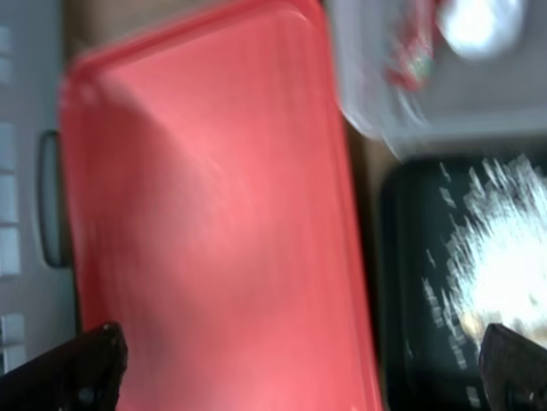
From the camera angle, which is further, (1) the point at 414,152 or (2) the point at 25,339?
(2) the point at 25,339

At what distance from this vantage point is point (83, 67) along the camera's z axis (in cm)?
39.5

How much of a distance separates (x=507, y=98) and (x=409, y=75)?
0.068 meters

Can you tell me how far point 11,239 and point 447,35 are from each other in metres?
0.421

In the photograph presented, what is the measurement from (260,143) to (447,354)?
0.222 metres

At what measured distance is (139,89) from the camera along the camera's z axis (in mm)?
379

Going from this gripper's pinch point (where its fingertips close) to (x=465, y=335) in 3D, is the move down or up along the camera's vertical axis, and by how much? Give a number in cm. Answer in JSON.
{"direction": "down", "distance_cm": 5.8}

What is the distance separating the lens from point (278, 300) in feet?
1.041

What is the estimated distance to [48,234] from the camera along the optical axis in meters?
0.415

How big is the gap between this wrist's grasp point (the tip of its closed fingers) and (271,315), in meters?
0.234

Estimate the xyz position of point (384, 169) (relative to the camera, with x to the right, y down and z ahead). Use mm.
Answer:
(85, -27, 277)

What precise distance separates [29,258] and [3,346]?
0.083m

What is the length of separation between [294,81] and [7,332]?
1.174ft

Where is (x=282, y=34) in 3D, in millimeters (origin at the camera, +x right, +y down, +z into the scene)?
(8, -144, 311)

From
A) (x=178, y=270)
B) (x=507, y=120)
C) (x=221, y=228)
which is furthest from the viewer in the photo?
(x=178, y=270)

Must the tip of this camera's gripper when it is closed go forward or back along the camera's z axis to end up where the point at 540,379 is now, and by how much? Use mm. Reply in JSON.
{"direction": "back", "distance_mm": 27}

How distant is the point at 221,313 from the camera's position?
34.2 cm

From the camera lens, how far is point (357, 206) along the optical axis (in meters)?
0.289

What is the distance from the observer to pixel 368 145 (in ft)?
0.928

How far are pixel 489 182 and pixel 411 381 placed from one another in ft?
0.520

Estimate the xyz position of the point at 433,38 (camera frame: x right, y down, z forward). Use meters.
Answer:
(0.112, -0.117, 0.248)

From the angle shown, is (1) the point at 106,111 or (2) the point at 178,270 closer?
(2) the point at 178,270

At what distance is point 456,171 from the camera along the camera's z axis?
0.255m

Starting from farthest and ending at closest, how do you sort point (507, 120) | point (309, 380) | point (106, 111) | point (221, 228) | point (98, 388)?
point (106, 111)
point (221, 228)
point (309, 380)
point (507, 120)
point (98, 388)

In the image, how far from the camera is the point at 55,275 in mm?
411

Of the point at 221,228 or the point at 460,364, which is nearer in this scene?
the point at 460,364

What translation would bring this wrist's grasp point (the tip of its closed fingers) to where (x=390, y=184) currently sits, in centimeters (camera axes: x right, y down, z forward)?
(7.9, -5.0, 17.1)
